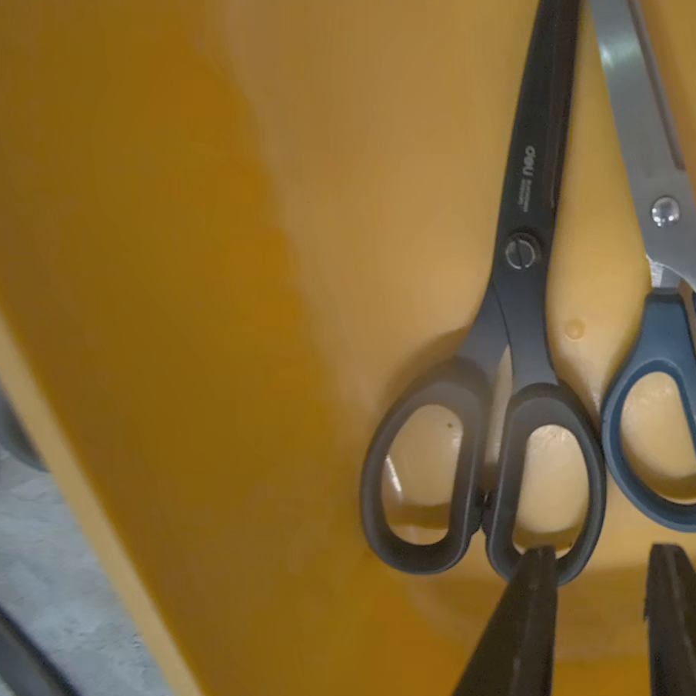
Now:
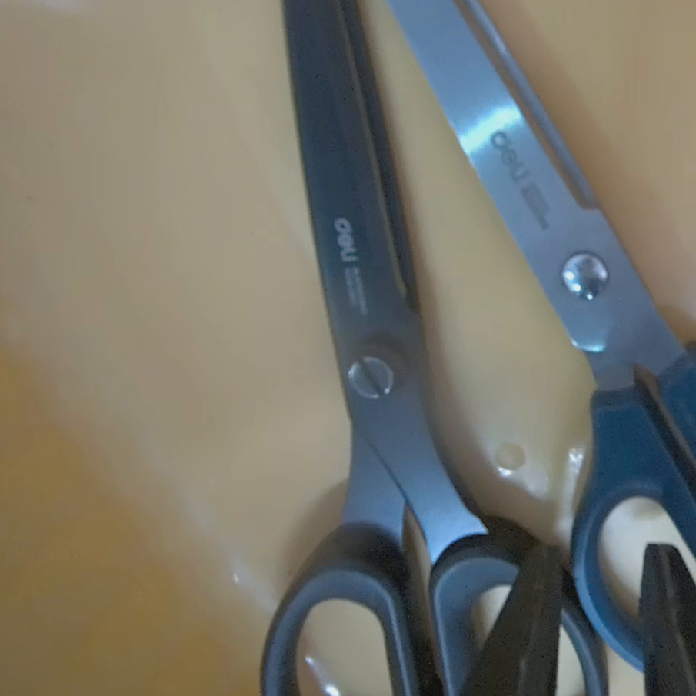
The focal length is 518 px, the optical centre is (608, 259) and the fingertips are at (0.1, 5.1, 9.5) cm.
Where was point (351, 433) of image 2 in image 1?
[484, 292]
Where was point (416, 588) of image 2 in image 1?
[494, 407]
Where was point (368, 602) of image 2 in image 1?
[461, 413]
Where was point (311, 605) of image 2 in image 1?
[419, 406]
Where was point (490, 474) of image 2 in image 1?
[560, 340]
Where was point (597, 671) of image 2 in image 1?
[600, 490]
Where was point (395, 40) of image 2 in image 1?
[591, 44]
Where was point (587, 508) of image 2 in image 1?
[622, 372]
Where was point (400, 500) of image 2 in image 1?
[505, 345]
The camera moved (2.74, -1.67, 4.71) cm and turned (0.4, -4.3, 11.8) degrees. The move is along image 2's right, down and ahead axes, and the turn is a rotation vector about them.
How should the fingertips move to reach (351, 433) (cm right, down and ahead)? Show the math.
In image 1: (484, 292)
Lens distortion: small
Without the rotation = (484, 292) rotated by (-0.4, 4.3, -11.8) degrees = (534, 315)
Disparity in x = 534 - 351 = 183 px
Pixels from centre = 534 - 608 = -74 px
Depth = (focal length * move right - pixels from centre * move ahead) / disparity = (518 * 2.74 - (-74) * 4.71) / 183 = (1419.32 - (-348.54)) / 183 = 1767.86 / 183 = 9.7 cm
Right of the camera ≈ -4.8 cm
Down from the camera ≈ 3.0 cm
Offset = (right, down, depth) - fingertips = (-4.8, 3.0, 9.7) - (0.1, 5.1, 9.5) = (-4.9, -2.1, 0.2) cm
Between the fingers? maybe
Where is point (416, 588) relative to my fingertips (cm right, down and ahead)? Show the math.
In image 1: (494, 407)
Lens distortion: small
Without the rotation = (494, 407) rotated by (-0.4, 4.3, -11.8) degrees = (566, 425)
Disparity in y = 425 - 588 = -163 px
Pixels from centre = 425 - 259 = 166 px
Depth = (focal length * move down - pixels from centre * move ahead) / disparity = (518 * (-1.67) - 166 * 4.71) / (-163) = (-865.06 - 781.86) / (-163) = -1646.92 / (-163) = 10.1 cm
Right of the camera ≈ -3.7 cm
Down from the camera ≈ 6.0 cm
Offset = (right, down, depth) - fingertips = (-3.7, 6.0, 10.1) - (0.1, 5.1, 9.5) = (-3.8, 0.9, 0.6) cm
Between the fingers? maybe
